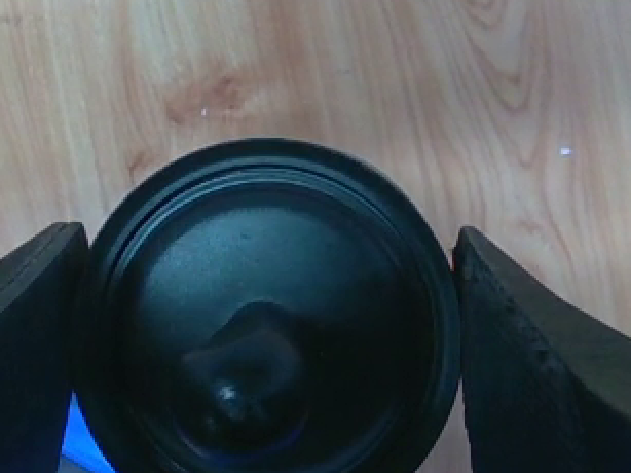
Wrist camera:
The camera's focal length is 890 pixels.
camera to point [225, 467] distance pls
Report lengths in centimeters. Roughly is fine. 14 cm
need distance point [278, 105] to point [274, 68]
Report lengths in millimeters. 12 mm
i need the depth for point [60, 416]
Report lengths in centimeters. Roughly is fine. 13 cm
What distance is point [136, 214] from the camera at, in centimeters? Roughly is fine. 14 cm
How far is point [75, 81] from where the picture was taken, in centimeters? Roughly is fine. 28 cm
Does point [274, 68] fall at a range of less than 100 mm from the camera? no
